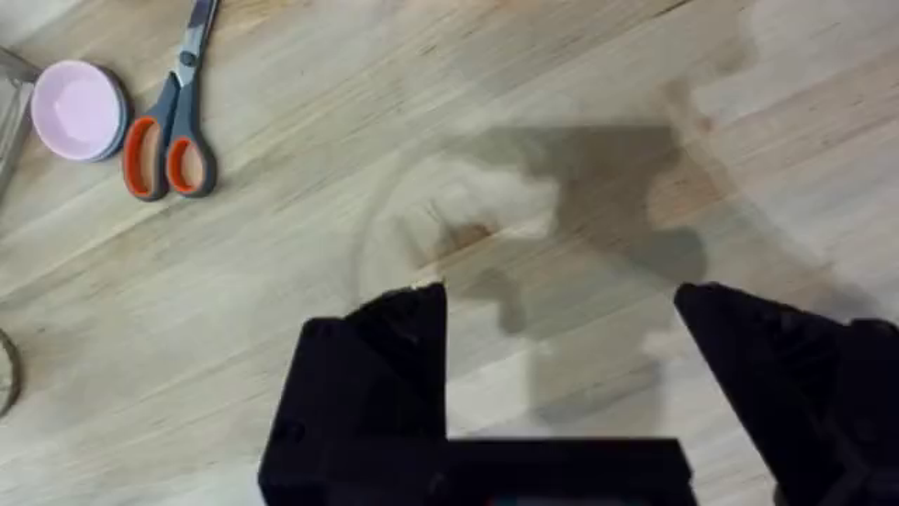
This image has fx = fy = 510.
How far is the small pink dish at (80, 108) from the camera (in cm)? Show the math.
Actual size ~ 8.6 cm
Opposite edges: (31, 95), (127, 127)
Size in pixels = sqrt((127 - 31)**2 + (127 - 95)**2) = 101 px
Depth = focal length * actual size / size in pixels = 510 * 8.6 / 101 = 43.4 cm
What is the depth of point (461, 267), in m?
0.399
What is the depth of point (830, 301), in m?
0.362
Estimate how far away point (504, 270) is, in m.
0.394
